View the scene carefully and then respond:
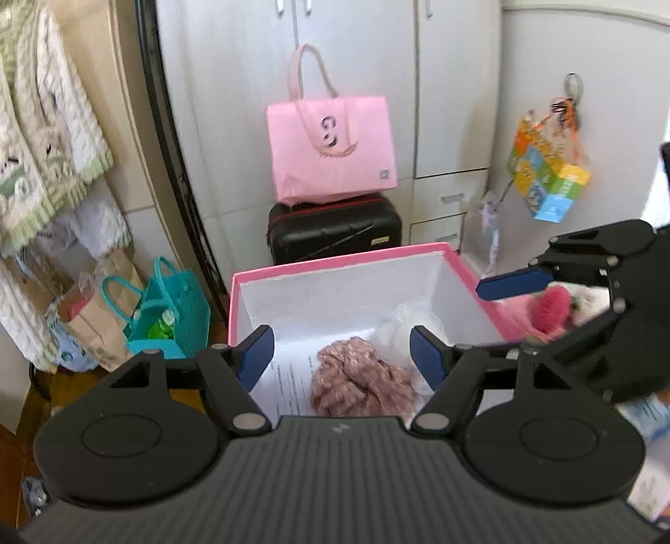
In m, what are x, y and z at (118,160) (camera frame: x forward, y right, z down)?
(0.774, -0.696, -0.310)

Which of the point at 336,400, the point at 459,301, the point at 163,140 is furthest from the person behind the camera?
the point at 163,140

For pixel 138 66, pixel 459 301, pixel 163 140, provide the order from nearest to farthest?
pixel 459 301 < pixel 163 140 < pixel 138 66

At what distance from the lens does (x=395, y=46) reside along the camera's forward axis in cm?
72.6

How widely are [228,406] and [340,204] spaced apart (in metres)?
0.79

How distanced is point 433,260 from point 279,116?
0.60m

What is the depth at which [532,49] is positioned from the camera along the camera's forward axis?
68.2cm

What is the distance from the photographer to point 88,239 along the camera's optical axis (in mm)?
768

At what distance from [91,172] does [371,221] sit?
0.79m

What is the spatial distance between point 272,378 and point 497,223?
106.4cm

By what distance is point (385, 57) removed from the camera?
741 mm

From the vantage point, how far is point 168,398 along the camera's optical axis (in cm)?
6.5

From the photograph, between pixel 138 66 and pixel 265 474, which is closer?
pixel 265 474

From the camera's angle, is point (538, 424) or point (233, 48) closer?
point (538, 424)

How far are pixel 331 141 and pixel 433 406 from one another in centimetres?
75.8

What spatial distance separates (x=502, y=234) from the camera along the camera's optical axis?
109.8 cm

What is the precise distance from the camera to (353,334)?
333mm

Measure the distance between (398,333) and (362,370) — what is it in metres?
0.05

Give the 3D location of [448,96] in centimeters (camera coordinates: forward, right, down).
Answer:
(85.8, 35.0, -51.6)

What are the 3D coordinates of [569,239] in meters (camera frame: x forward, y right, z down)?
(0.172, 0.159, -0.012)

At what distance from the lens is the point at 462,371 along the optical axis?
82 millimetres

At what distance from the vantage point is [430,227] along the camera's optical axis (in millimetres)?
1171

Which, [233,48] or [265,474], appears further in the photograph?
[233,48]
